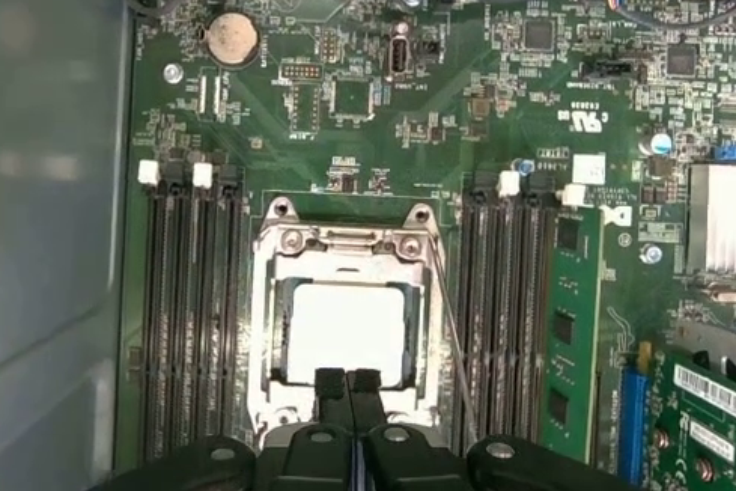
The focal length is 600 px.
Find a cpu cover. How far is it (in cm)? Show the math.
Location: (340, 241)
Edge pixels: (252, 313), (443, 322)
Apparent size = sqrt((443 - 252)**2 + (322 - 313)**2) = 191 px
Actual size ~ 7.6 cm
Depth = focal length * actual size / apparent size = 600 * 7.6 / 191 = 23.9 cm
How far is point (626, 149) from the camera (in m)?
0.238
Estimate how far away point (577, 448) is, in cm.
20.8
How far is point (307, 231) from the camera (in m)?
0.233
